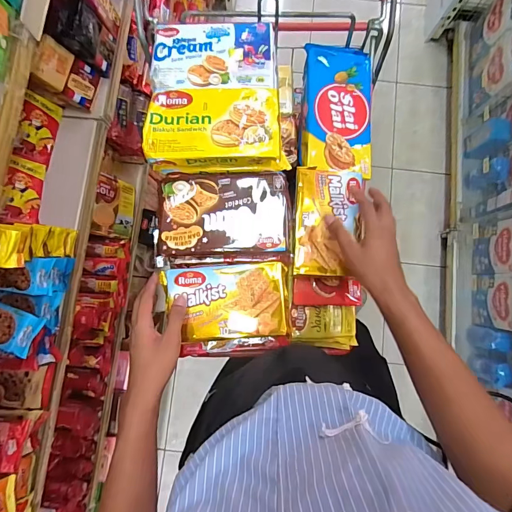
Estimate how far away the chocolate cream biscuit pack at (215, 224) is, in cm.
54.0
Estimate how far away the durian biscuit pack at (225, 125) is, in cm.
52.7
